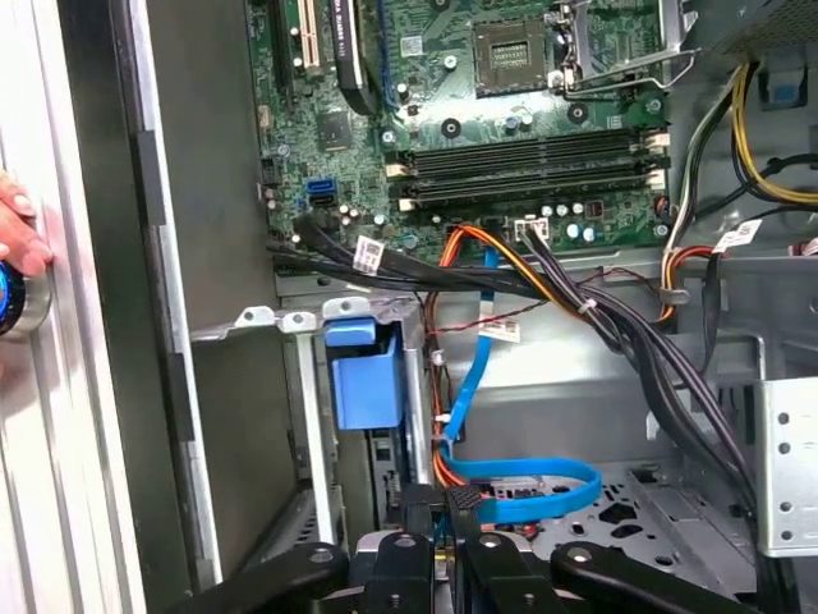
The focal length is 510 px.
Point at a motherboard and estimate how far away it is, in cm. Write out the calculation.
Position in the image: (416, 118)
Endpoints: (260, 130), (665, 130)
Apparent size = 665 - 260 = 405 px
True size ~ 24.2 cm
Distance = focal length * true size / apparent size = 510 * 24.2 / 405 = 30.5 cm
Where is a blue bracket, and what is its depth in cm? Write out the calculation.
Position in the image: (364, 351)
Endpoints: (362, 318), (367, 428)
Apparent size = sqrt((367 - 362)**2 + (428 - 318)**2) = 110 px
True size ~ 4.0 cm
Distance = focal length * true size / apparent size = 510 * 4.0 / 110 = 18.5 cm
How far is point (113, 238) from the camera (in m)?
0.169
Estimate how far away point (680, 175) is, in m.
0.301
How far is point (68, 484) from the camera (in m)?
0.379
